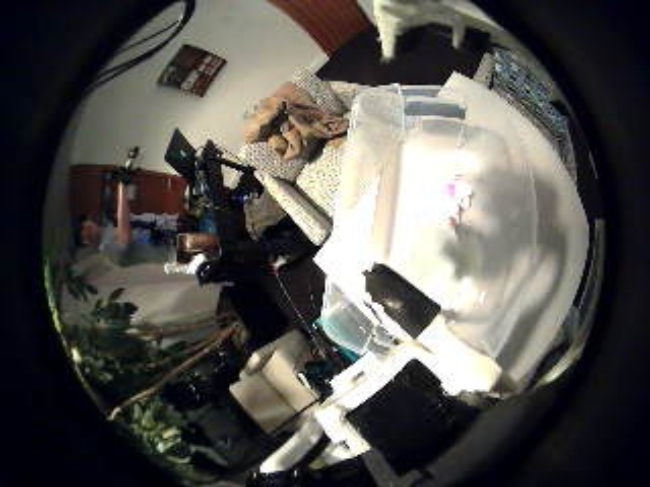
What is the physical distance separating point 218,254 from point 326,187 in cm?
66.4

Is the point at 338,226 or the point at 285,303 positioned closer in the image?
the point at 338,226

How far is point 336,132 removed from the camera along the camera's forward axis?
0.744 metres

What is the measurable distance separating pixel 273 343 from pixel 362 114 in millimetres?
1473

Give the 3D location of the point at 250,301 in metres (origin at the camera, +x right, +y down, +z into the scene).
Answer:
(-0.724, 0.633, 1.406)

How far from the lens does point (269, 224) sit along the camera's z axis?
3.921ft

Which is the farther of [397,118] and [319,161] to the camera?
[319,161]

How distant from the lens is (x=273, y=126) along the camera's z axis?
63.2 centimetres

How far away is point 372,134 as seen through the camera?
0.260 metres

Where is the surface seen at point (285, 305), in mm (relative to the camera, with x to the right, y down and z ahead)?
(-378, 683, 1481)

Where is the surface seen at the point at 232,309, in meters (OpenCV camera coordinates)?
(-0.826, 0.650, 1.212)

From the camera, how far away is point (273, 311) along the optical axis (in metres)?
1.482

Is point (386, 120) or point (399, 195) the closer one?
point (386, 120)

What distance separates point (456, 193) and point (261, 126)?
0.788 meters

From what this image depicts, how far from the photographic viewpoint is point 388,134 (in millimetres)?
281

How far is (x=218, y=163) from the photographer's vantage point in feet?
3.014

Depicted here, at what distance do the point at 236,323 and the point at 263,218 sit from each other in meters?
1.009

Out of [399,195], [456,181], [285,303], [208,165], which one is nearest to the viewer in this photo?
[456,181]

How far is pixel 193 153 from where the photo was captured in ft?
2.502

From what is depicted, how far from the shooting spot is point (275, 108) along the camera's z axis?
21.76 inches

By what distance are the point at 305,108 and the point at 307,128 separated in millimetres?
142

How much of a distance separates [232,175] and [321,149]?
2038mm

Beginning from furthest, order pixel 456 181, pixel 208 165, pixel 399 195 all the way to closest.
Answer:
pixel 208 165 > pixel 399 195 > pixel 456 181
